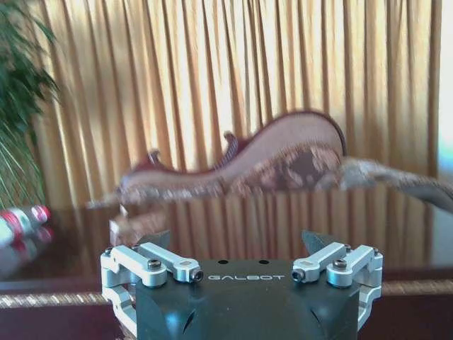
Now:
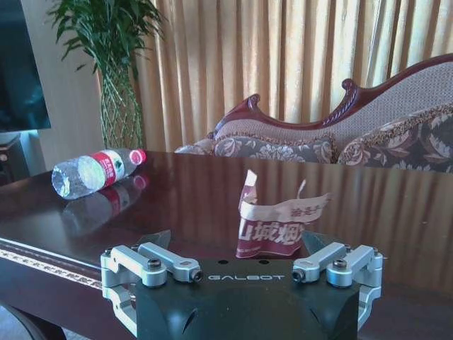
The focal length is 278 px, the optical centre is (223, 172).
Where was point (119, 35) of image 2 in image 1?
[13, 103]
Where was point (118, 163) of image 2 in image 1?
[24, 218]
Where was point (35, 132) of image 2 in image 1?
out of view
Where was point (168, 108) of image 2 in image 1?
[73, 168]
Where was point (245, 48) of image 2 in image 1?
[143, 110]
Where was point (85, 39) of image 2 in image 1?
out of view
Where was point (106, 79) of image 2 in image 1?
[0, 147]
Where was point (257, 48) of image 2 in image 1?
[154, 110]
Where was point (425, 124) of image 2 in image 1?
[283, 161]
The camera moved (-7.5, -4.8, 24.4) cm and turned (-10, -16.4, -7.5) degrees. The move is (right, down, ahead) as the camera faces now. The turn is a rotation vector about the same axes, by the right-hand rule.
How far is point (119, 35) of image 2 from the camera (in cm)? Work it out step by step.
In image 1: (13, 103)
Lens distortion: small
Without the rotation = (13, 103) rotated by (10, 16.4, 7.5) degrees = (122, 43)
Shift in y = 43 - 35 = 8 px, too small to triangulate
Depth by eye ~ 185.0 cm
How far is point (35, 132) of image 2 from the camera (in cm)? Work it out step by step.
In image 1: out of view, so can't triangulate
Depth by eye ~ 233.4 cm
